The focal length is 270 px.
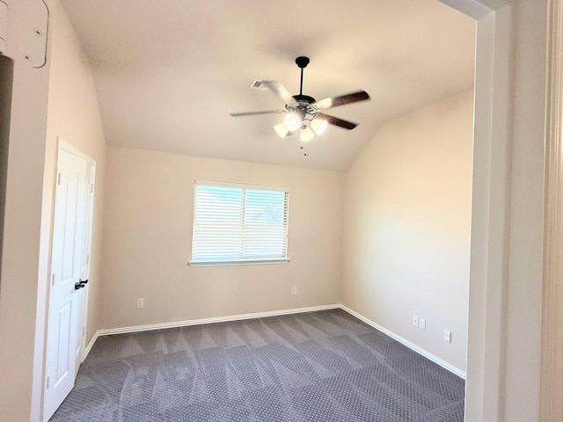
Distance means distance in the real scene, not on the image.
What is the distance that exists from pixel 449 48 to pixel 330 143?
202cm

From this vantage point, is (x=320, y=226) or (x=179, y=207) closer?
(x=179, y=207)

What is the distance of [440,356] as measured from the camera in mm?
3098

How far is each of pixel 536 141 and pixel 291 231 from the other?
403 cm

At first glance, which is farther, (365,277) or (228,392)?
(365,277)

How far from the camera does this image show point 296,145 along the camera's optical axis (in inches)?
161

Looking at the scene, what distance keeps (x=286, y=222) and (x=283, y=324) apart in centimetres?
159

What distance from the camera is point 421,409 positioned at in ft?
7.74

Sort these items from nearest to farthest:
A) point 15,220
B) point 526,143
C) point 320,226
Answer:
1. point 15,220
2. point 526,143
3. point 320,226

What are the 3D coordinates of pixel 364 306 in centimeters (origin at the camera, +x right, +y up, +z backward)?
(131, -150, -429)

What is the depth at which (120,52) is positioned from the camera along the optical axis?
7.73ft

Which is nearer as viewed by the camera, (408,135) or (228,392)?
(228,392)

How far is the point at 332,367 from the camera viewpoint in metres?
2.97

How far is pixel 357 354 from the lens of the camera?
3.25 meters

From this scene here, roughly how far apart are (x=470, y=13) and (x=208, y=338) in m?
3.86

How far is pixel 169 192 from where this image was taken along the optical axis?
384 centimetres

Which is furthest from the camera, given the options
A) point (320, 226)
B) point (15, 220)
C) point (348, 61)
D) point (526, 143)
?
point (320, 226)

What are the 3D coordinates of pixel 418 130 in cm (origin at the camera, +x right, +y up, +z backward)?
(172, 101, -343)

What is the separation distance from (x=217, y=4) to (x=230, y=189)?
2623 millimetres

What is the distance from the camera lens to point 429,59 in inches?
94.8

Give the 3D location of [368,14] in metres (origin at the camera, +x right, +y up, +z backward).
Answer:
(0.60, 1.37, -1.90)

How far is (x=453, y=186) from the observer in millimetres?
2990

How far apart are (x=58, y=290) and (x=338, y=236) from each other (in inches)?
155
